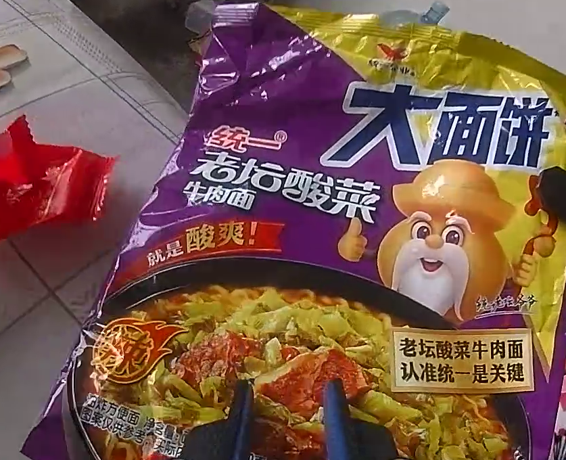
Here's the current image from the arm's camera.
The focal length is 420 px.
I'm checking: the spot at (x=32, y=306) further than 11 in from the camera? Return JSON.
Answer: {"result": false}
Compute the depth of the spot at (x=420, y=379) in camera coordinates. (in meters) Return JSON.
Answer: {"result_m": 0.111}
